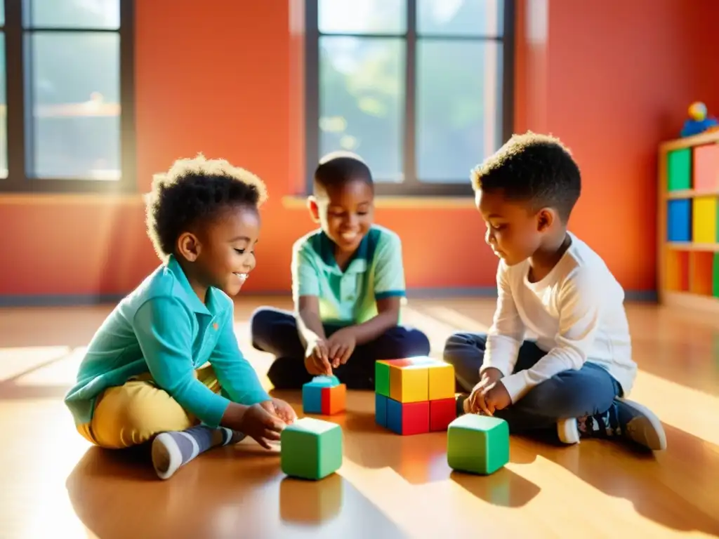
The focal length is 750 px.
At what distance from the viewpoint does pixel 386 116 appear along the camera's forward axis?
16.6 feet

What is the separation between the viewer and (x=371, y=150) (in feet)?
16.8

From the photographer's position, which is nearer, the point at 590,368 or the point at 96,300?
the point at 590,368

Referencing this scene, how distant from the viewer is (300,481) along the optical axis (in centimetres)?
118

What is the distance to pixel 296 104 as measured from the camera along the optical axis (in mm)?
4297

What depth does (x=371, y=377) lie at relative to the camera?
195 cm

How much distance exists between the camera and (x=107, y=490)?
113 cm

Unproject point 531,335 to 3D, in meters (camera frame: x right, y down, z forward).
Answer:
(0.60, 0.23, 2.63)

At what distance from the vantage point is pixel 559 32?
414cm

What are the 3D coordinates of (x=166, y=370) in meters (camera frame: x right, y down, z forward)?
(-0.32, 0.17, 1.26)

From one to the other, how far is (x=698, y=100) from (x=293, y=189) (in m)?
2.31

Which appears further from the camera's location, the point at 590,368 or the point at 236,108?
the point at 236,108

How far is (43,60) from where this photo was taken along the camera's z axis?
4.35m

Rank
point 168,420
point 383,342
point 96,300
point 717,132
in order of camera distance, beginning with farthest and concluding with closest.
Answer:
point 96,300 → point 717,132 → point 383,342 → point 168,420

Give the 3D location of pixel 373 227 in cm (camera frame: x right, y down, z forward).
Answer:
(4, -12, 205)

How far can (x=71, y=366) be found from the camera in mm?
2191

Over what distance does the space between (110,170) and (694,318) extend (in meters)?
3.26

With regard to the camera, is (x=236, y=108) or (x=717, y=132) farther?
(x=236, y=108)

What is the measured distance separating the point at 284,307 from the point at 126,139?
4.38ft

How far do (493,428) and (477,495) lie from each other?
5.2 inches

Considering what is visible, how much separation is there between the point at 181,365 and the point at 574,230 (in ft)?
11.1

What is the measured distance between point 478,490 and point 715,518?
0.32 m

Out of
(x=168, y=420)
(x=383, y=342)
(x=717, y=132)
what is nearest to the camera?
(x=168, y=420)
